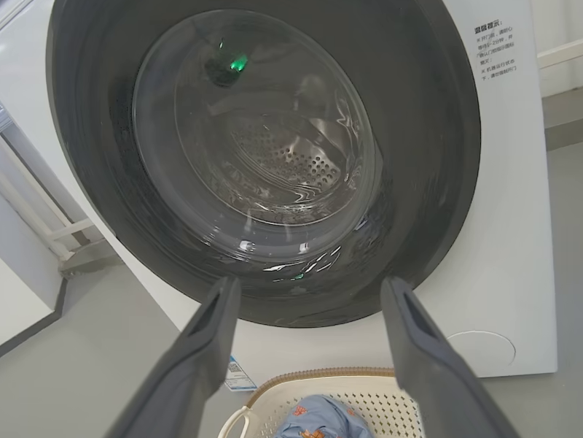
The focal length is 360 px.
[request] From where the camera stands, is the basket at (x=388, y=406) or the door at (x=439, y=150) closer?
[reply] The door.
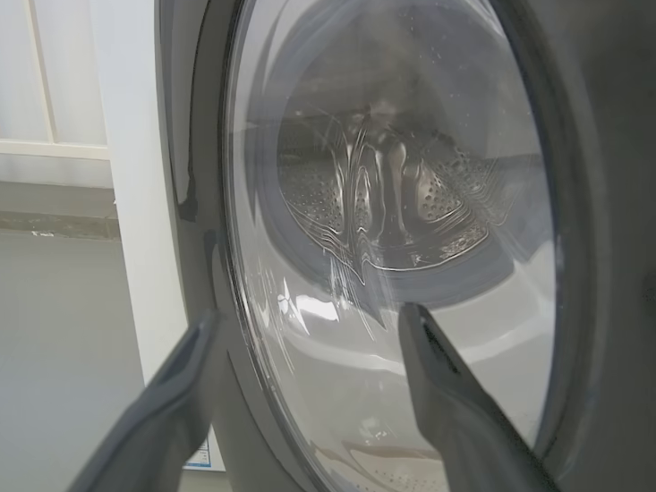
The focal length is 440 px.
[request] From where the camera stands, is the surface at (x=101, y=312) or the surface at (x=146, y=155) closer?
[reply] The surface at (x=146, y=155).
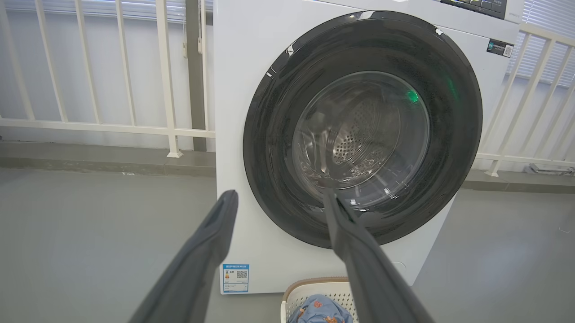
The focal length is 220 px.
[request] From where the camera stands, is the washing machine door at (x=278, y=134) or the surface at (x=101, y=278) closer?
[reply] The washing machine door at (x=278, y=134).
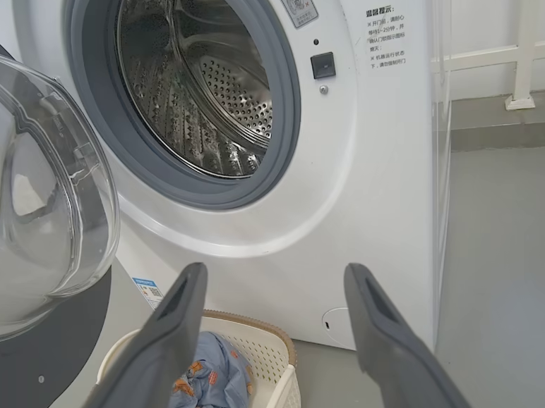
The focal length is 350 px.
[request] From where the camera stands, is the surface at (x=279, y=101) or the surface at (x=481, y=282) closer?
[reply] The surface at (x=279, y=101).
